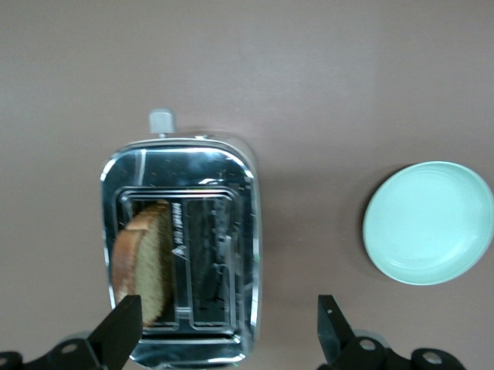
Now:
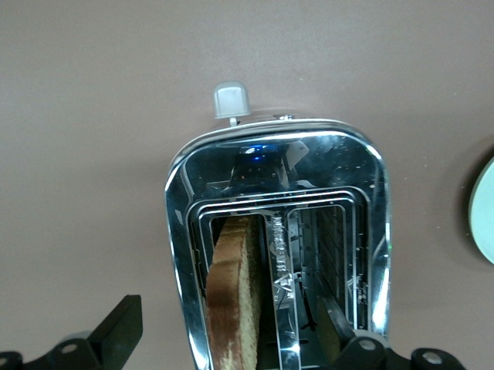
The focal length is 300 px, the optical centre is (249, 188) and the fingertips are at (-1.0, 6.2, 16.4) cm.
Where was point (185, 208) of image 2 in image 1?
[114, 192]
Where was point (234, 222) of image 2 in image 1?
[153, 207]
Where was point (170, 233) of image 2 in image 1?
[103, 208]
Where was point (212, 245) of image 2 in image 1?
[130, 219]
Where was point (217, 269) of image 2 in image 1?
[126, 232]
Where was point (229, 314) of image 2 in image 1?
[126, 260]
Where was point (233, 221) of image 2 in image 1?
[153, 207]
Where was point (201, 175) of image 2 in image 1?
[126, 170]
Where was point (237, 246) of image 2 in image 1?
[146, 221]
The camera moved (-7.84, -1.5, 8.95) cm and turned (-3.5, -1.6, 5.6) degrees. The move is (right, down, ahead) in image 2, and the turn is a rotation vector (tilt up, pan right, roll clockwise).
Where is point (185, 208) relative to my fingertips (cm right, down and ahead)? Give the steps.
Same point in image 1: (114, 192)
Lens distortion: small
With the camera's turn undone = (114, 192) rotated by (3.5, 1.6, -5.6) degrees = (124, 186)
Parallax in x = 124 - 185 = -61 px
Pixels from centre = 124 - 249 = -125 px
Depth = (focal length * move right - pixels from centre * move ahead) / parallax = (300 * (-7.84) - (-125) * 8.95) / (-61) = (-2352 - (-1118.75)) / (-61) = -1233.25 / (-61) = 20.2 cm
Right of the camera = (x - centre x) * depth / focal length = (185 - 249) * 20.2 / 300 = -4.3 cm
Down from the camera = (y - centre y) * depth / focal length = (208 - 188) * 20.2 / 300 = 1.3 cm
Offset = (right, down, depth) - fingertips = (-4.3, 1.3, 20.2) - (-1.0, 6.2, 16.4) = (-3.3, -4.9, 3.8) cm
Would closing now pinch that exact spot? no
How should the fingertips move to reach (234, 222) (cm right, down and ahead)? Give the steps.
Same point in image 1: (153, 207)
Lens distortion: small
With the camera's turn undone = (153, 207) rotated by (3.5, 1.6, -5.6) degrees = (164, 197)
Parallax in x = 164 - 234 = -70 px
Pixels from centre = 164 - 249 = -85 px
Depth = (focal length * move right - pixels from centre * move ahead) / parallax = (300 * (-7.84) - (-85) * 8.95) / (-70) = (-2352 - (-760.75)) / (-70) = -1591.25 / (-70) = 22.7 cm
Right of the camera = (x - centre x) * depth / focal length = (234 - 249) * 22.7 / 300 = -1.1 cm
Down from the camera = (y - centre y) * depth / focal length = (222 - 188) * 22.7 / 300 = 2.6 cm
Offset = (right, down, depth) - fingertips = (-1.1, 2.6, 22.7) - (-1.0, 6.2, 16.4) = (-0.1, -3.6, 6.3) cm
Would closing now pinch that exact spot? no
